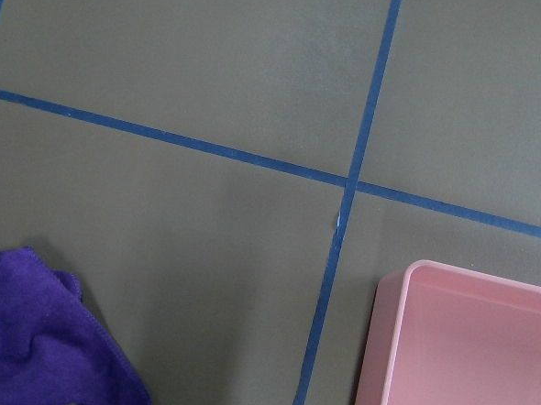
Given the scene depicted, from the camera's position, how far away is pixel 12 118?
1.387 ft

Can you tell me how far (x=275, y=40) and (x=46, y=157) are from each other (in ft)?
0.850

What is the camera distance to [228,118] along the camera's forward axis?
42.5 centimetres

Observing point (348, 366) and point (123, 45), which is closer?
point (348, 366)

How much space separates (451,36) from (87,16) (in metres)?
0.380

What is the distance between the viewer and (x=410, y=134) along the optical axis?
0.424 metres

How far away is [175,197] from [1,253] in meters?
0.166

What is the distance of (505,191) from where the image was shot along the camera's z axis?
0.415 metres

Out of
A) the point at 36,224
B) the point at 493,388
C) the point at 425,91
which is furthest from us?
the point at 425,91

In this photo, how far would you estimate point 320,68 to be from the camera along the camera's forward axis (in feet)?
1.428

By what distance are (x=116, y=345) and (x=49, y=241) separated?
11.9 centimetres

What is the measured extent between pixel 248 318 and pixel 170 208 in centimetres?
12.9

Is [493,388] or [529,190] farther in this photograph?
[529,190]

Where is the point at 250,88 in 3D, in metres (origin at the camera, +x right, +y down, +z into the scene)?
(-0.020, -0.116, 0.431)

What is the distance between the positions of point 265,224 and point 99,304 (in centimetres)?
17.2

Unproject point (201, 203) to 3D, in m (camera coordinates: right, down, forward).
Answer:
(-0.067, 0.001, 0.409)

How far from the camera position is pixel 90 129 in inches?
16.59

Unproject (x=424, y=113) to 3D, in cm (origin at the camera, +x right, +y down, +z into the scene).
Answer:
(15.4, -8.9, 42.8)

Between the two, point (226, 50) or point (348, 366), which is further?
point (226, 50)

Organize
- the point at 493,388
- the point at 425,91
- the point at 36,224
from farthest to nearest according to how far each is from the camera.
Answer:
the point at 425,91 → the point at 36,224 → the point at 493,388

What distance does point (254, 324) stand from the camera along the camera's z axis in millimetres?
390

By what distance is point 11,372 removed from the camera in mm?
343

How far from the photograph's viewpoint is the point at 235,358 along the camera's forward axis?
1.264 ft
